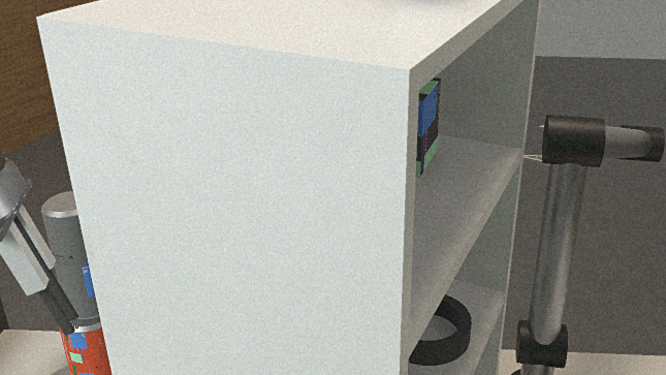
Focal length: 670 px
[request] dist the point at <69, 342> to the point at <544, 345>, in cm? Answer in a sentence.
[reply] The distance from the point at <69, 342> to the point at <544, 345> is 57.3 centimetres.
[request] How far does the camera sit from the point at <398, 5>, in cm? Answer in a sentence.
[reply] The z-distance from the camera to the point at <398, 5> is 49.0 centimetres.
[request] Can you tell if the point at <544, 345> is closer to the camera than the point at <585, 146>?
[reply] no
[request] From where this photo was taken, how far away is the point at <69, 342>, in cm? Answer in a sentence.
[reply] The depth of the point at <69, 342> is 74.6 centimetres.
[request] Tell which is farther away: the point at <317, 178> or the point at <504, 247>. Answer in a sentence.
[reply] Comparing the point at <504, 247> and the point at <317, 178>, the more distant object is the point at <504, 247>.
